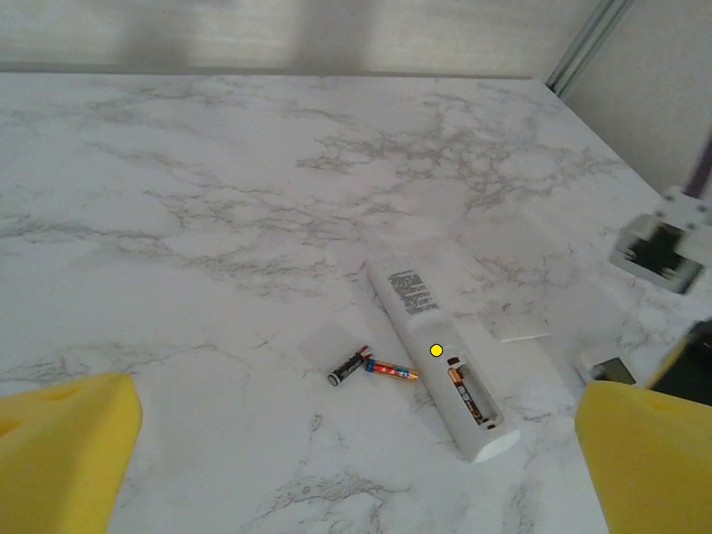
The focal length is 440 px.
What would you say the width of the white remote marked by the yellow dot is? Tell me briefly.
48 mm
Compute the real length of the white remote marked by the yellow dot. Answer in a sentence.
It's 181 mm long.
